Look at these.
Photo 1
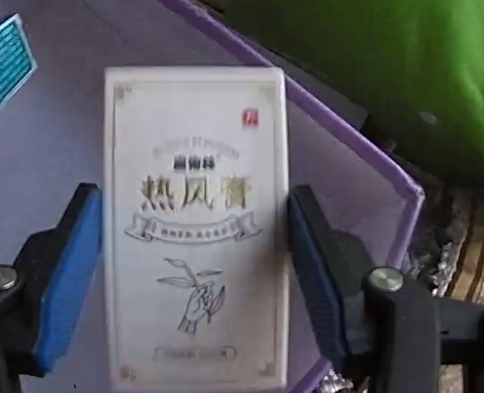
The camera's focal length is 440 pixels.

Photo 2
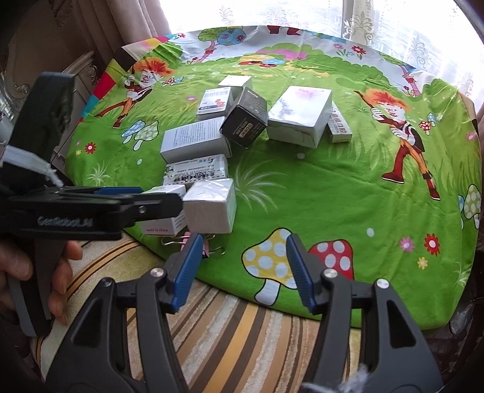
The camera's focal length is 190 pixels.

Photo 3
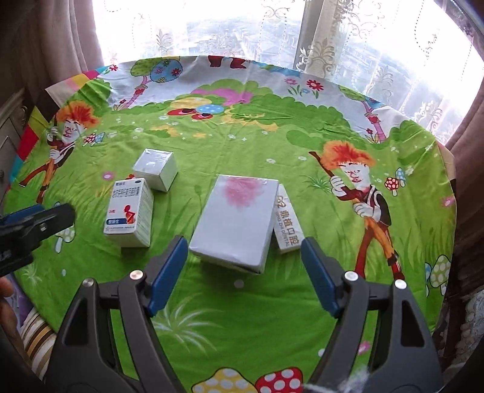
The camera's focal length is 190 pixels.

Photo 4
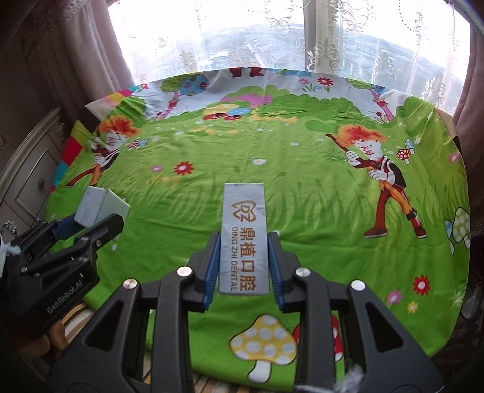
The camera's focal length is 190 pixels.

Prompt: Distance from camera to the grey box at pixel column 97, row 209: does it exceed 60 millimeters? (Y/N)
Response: Y

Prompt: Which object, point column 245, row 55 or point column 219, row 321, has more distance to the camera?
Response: point column 245, row 55

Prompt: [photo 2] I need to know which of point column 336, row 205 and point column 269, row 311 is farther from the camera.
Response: point column 336, row 205

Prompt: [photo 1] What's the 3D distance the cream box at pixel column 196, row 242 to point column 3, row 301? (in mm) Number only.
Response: 54

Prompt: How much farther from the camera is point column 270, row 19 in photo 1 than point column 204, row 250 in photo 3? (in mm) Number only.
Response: 91

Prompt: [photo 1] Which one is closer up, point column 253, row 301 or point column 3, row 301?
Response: point column 3, row 301

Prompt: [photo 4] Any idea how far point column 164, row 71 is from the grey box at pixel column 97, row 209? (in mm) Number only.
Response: 612

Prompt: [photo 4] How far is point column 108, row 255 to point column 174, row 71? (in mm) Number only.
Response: 598

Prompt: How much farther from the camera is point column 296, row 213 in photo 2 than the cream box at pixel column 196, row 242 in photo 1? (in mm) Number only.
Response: 70

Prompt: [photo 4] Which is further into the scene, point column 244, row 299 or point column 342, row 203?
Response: point column 342, row 203

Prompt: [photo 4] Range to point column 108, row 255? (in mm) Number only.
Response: 209

